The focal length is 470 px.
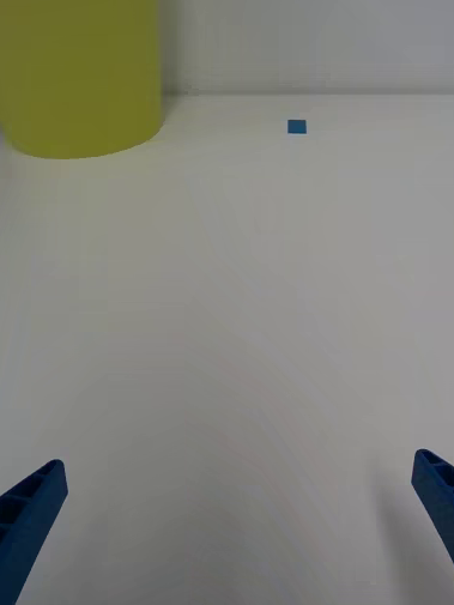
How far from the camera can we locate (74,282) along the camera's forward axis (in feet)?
0.983

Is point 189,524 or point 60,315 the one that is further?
point 60,315

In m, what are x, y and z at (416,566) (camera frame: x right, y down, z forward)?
(0.069, 0.096, 0.162)

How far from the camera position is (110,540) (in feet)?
0.566

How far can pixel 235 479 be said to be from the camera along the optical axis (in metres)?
0.191

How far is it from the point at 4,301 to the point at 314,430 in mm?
199

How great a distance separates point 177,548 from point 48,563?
0.048 metres

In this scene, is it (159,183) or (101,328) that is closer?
(101,328)

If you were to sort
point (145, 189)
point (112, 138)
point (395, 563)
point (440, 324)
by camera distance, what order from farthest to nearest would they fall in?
point (112, 138)
point (145, 189)
point (440, 324)
point (395, 563)

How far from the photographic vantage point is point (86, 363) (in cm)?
24.4

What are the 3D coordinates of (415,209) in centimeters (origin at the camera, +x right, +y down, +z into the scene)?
(14.3, -7.1, 36.0)

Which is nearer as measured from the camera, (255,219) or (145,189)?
(255,219)

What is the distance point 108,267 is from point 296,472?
18.4 cm

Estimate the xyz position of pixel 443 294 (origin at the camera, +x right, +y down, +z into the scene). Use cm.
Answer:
(13.0, -0.5, 28.1)

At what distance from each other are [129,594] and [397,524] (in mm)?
102

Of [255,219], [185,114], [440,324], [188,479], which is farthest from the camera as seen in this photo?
[185,114]

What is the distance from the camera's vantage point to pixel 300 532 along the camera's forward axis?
173 millimetres

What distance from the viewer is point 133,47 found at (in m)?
0.413

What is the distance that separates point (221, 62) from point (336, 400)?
46.5cm

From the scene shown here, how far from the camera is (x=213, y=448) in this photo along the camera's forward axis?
0.203 metres

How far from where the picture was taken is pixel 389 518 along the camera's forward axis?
0.577ft

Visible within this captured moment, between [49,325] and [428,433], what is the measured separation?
0.206m

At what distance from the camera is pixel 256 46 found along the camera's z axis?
542 mm
